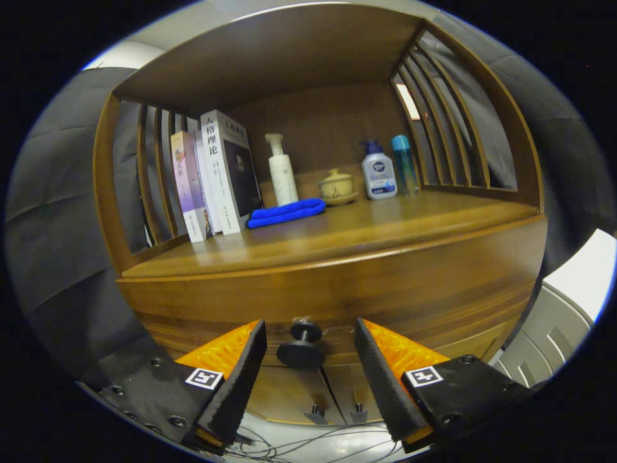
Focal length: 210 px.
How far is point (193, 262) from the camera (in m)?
0.203
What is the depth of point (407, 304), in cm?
15.4
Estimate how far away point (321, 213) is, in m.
0.354
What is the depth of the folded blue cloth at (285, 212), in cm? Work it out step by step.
True size ≈ 13.5 cm
Opposite edges: (247, 221), (325, 204)
Size in the image = √((325 − 247)² + (221 − 204)²) = 80 px
Distance = focal length × true size / size in the image = 210 × 13.5 / 80 = 35.4 cm
